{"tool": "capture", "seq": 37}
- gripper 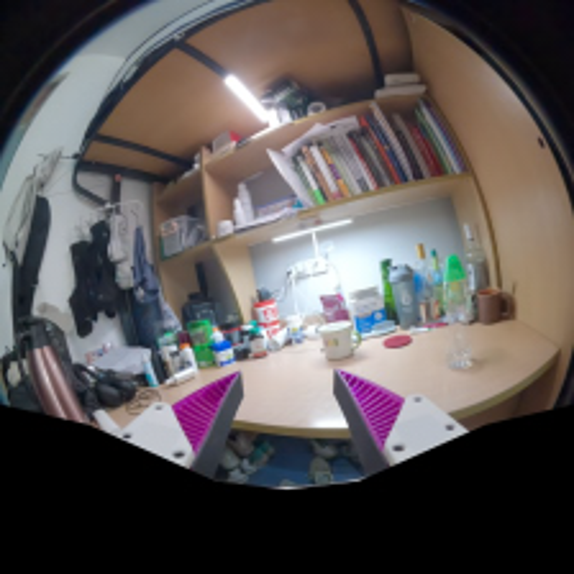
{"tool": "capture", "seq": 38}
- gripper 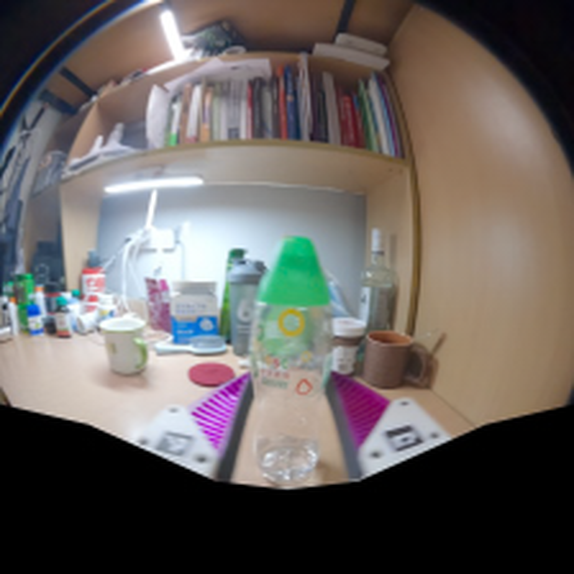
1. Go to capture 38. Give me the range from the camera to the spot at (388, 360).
0.354 m.
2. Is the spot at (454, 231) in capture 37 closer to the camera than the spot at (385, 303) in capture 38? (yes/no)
No.
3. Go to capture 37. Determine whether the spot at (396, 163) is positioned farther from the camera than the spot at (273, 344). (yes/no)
No.
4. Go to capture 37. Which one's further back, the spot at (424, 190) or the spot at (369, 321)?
The spot at (369, 321).
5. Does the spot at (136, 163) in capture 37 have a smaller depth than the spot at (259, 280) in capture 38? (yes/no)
No.
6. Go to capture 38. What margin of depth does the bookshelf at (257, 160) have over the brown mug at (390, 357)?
0.089 m.
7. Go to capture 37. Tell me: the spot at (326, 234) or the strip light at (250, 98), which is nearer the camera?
The strip light at (250, 98).
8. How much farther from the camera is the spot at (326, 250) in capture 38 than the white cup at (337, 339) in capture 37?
0.177 m.
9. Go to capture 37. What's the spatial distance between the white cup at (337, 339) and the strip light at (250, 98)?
0.848 m.
